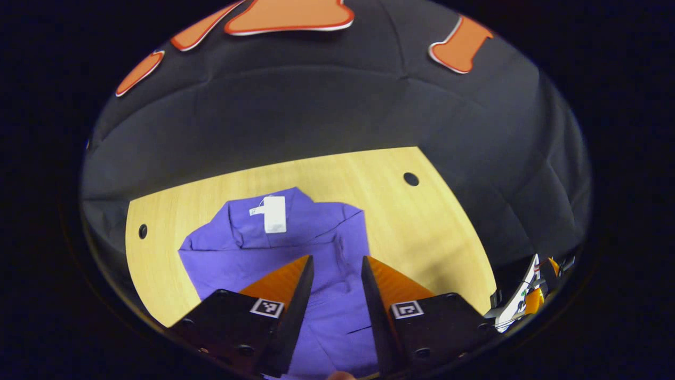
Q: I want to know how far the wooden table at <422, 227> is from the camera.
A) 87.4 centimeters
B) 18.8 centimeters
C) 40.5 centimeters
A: C
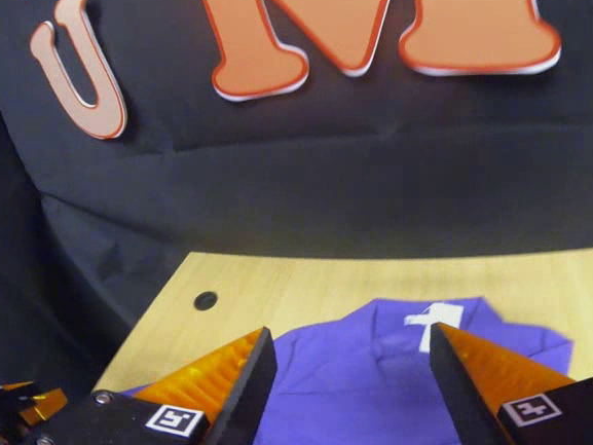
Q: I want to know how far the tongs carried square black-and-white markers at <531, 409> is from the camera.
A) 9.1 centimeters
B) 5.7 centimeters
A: B
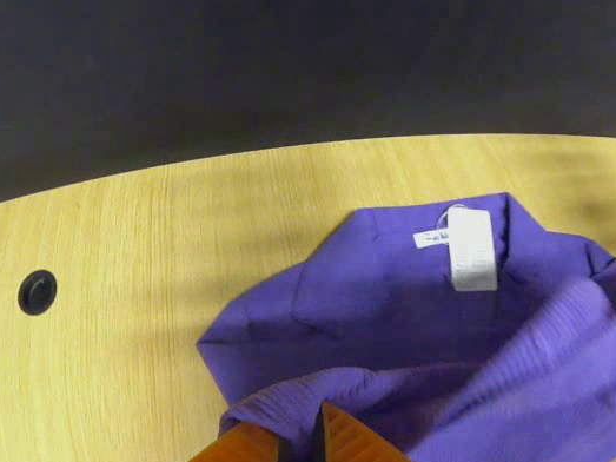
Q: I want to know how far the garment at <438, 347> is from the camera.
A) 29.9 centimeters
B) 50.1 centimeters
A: A
